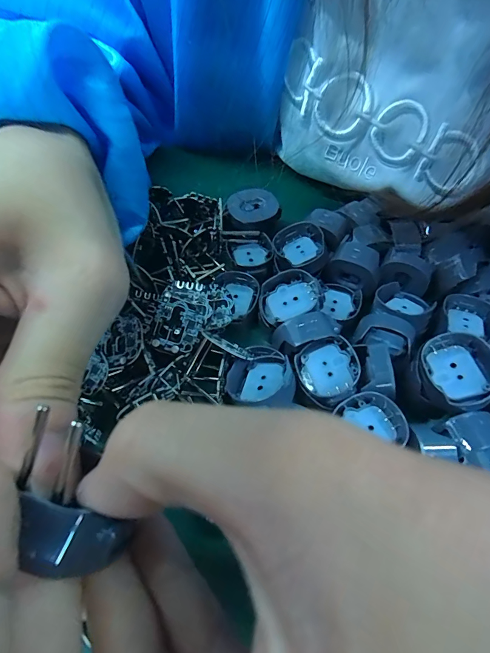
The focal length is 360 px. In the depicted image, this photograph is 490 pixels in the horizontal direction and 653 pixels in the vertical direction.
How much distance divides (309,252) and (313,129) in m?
0.073

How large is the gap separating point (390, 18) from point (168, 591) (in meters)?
0.219

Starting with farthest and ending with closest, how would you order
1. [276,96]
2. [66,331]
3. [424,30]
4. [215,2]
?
[276,96] → [215,2] → [424,30] → [66,331]

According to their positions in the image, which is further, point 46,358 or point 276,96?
point 276,96

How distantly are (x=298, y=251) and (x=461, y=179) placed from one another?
0.081 meters

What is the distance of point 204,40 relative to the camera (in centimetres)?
19.3

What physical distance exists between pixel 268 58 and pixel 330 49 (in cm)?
3.3

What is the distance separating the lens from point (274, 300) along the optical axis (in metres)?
0.171

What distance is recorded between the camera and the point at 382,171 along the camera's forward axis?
0.198 metres

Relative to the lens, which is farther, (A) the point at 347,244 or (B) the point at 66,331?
(A) the point at 347,244

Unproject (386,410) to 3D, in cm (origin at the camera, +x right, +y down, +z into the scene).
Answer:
(5.5, 3.3, 13.5)

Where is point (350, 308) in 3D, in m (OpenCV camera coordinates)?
(0.054, -0.009, 0.181)

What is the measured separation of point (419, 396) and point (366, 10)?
6.47 inches

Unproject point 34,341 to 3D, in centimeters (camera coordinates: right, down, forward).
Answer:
(-4.8, 0.4, 8.5)

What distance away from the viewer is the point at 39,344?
3.32 inches

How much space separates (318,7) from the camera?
0.166 meters

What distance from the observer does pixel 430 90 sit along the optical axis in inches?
6.64

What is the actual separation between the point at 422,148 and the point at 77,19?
18.6 cm

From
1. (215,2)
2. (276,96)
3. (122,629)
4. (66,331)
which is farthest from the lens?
(276,96)

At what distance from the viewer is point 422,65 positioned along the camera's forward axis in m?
0.166

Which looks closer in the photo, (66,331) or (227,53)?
(66,331)

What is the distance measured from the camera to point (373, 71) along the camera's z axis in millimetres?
176

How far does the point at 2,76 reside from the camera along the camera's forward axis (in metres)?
0.109
